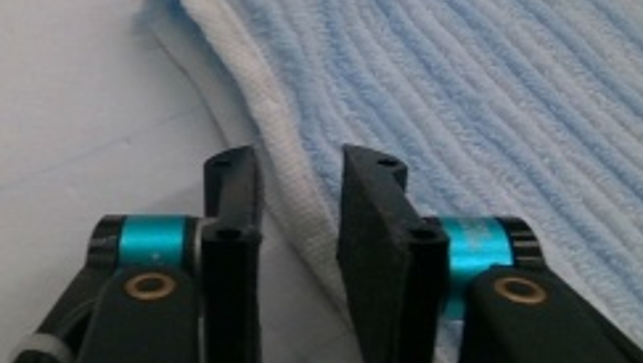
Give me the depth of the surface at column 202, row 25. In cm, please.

Approximately 12.2cm.

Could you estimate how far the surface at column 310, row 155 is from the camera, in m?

It's about 0.107m away.

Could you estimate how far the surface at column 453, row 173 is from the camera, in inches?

5.1in.

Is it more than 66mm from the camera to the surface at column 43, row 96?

Yes

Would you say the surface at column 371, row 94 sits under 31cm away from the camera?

Yes

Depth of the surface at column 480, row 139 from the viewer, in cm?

The surface at column 480, row 139 sits about 13.8cm away.

